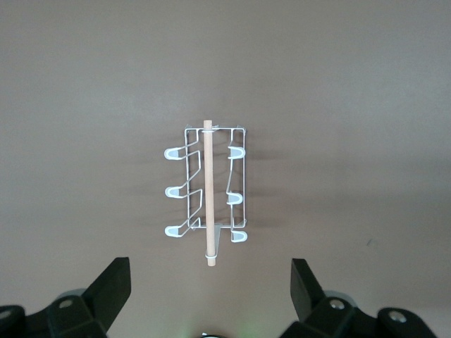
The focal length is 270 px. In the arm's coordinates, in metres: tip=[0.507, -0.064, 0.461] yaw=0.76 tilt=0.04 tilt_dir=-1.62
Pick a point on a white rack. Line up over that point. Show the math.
White rack: pixel (237, 151)
Going straight down, the gripper lands at: (229, 175)
Error right in the image ≈ 0.018 m
Error up in the image ≈ 0.061 m
Image right, in the arm's axes = (cos(yaw), sin(yaw)) = (cos(0.76), sin(0.76)) = (0.725, 0.689)
Image up, in the arm's axes = (-sin(yaw), cos(yaw)) = (-0.689, 0.725)
Move = error right * image right + error up * image up = 0.018 * (0.725, 0.689) + 0.061 * (-0.689, 0.725) = (-0.029, 0.057) m
New position = tip + move = (0.507, -0.064) + (-0.029, 0.057) = (0.478, -0.007) m
Length of the move = sqrt((-0.029)^2 + 0.057^2) = 0.064 m
Lined up to begin with (within 0.02 m)? 0.064 >= 0.02, so no
